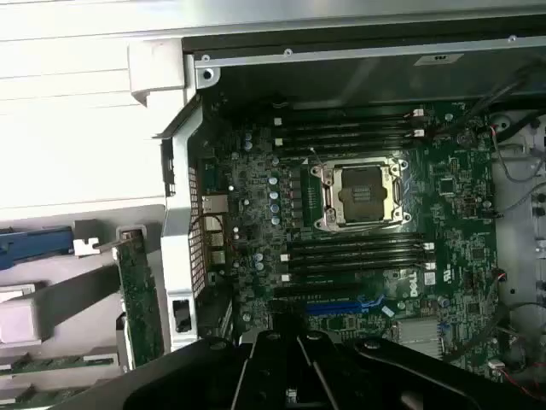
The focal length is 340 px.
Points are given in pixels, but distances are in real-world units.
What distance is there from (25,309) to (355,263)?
0.942ft

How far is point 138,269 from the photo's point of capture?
0.318 metres

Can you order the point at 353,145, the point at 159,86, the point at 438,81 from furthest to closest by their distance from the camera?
the point at 353,145 > the point at 438,81 > the point at 159,86

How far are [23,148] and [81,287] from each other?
7.29 inches

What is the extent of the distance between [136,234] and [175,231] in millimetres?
137

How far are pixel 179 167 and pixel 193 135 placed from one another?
2.5cm

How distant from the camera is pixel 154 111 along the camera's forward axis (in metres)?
0.206

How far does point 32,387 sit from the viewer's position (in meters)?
0.365

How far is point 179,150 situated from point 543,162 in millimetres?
381

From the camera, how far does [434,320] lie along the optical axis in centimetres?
35.2

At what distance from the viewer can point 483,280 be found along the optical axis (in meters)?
0.358

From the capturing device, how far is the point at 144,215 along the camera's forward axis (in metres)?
0.364

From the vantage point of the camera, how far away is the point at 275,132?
0.347 meters

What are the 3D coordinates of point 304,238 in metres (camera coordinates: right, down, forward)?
(0.035, 0.031, 0.354)

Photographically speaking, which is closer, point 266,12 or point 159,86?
point 159,86

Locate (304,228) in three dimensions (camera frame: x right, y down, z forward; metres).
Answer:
(0.035, 0.020, 0.354)

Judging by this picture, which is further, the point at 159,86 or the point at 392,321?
the point at 392,321

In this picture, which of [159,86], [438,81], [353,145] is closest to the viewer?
[159,86]

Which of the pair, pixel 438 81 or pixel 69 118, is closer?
pixel 438 81

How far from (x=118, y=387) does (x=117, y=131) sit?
13.54 inches

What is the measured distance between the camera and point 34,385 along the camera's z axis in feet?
1.198

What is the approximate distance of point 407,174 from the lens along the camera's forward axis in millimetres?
354

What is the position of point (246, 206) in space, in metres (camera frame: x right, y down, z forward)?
(-0.026, -0.003, 0.354)
